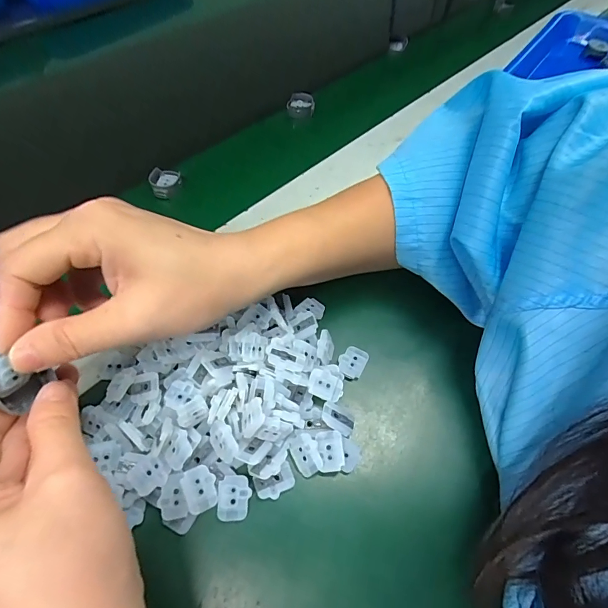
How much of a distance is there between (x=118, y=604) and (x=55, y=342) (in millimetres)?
103

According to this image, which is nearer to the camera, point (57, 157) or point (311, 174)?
point (311, 174)

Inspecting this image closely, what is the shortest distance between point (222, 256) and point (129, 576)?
0.134 metres

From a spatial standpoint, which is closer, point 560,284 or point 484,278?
point 560,284

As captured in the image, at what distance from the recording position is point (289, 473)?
22.0 cm

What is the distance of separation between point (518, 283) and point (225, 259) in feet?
0.503

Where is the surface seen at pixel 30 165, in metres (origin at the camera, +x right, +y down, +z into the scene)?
(-0.575, -0.292, 0.824)

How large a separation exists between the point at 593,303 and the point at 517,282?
0.114 feet

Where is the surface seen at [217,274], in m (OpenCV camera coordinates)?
(-0.041, -0.014, 0.187)

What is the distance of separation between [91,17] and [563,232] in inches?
32.11

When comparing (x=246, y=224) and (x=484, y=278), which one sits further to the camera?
(x=246, y=224)

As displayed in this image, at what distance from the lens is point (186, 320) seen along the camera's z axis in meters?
0.183

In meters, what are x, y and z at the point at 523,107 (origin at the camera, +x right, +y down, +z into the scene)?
(0.117, -0.104, 0.208)

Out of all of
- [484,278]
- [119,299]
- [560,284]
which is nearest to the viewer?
[119,299]

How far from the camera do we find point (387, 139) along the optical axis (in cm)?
38.5

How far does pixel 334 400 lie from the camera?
24.0 cm

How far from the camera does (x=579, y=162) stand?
19.6 cm

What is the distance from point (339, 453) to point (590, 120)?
0.221 metres

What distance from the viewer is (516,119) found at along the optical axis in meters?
0.209

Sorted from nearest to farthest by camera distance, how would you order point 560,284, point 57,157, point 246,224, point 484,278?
point 560,284, point 484,278, point 246,224, point 57,157

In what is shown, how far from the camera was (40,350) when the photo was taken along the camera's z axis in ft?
0.555

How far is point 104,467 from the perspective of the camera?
207 millimetres

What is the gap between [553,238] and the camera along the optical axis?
199mm
